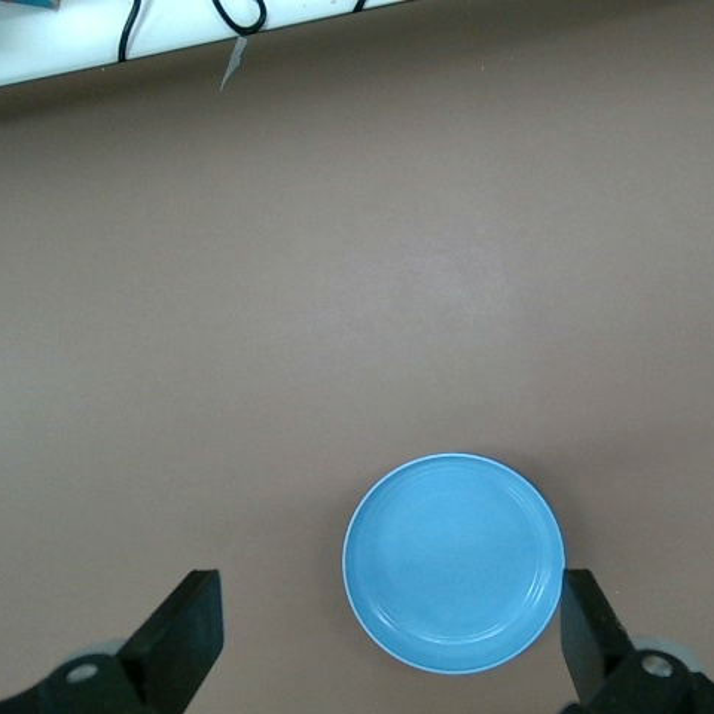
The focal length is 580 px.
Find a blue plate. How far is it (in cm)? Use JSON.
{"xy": [452, 551], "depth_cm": 53.0}
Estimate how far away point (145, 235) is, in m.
0.543
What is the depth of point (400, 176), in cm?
53.7
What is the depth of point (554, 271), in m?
0.533
